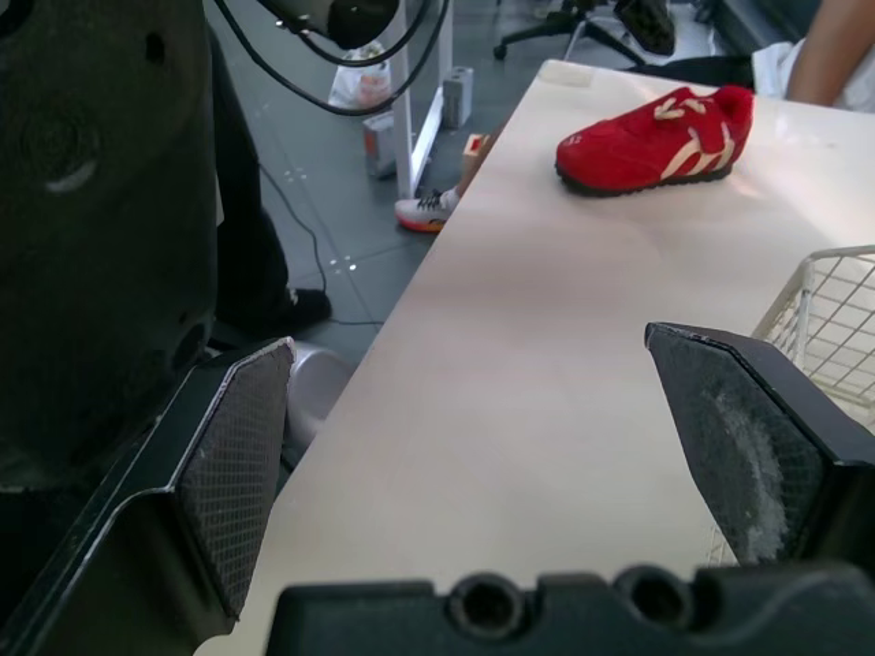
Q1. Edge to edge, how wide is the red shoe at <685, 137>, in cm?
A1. 7.2 cm

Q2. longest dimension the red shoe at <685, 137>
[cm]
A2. 15.5 cm

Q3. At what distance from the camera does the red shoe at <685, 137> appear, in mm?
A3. 413 mm

